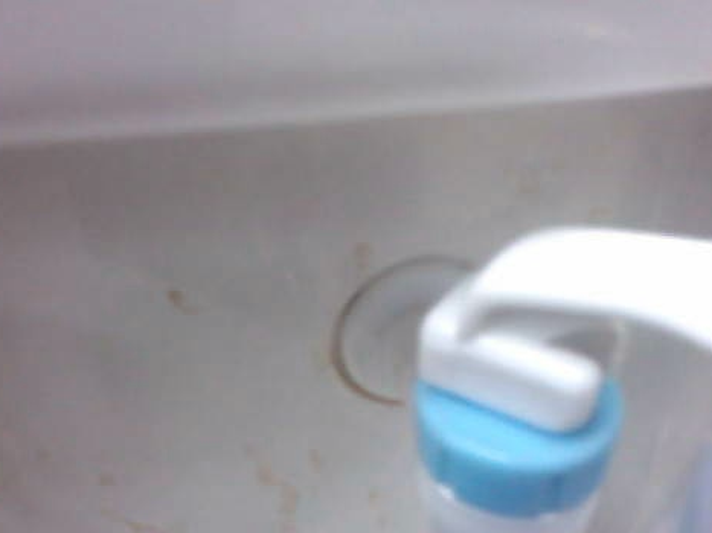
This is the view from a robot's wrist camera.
(1) Quick one: pixel (299,233) or the vertical switch seen at (683,308), which is farther out from the camera? Reply in plain English.
Solution: As for the vertical switch seen at (683,308) and pixel (299,233), the farther away is pixel (299,233).
(2) Give me the depth of pixel (57,527). Reply in plain English.
Solution: Seen from the camera, pixel (57,527) lies at a depth of 13.6 cm.
(3) Say the depth of pixel (214,308). Reply in plain English.
Solution: Along the camera's viewing axis, pixel (214,308) is 12.0 cm out.
(4) Which is the far one, pixel (76,381) or pixel (531,402)? Reply in plain English.
Solution: Between pixel (76,381) and pixel (531,402), the greater distance from the camera belongs to pixel (76,381).
(5) Camera distance of pixel (206,354)? Reply in plain English.
Solution: The range from the camera to pixel (206,354) is 12.4 cm.
(6) Depth of pixel (157,509) from the viewer? Reply in plain English.
Solution: Pixel (157,509) appears at a camera distance of 14.0 cm.
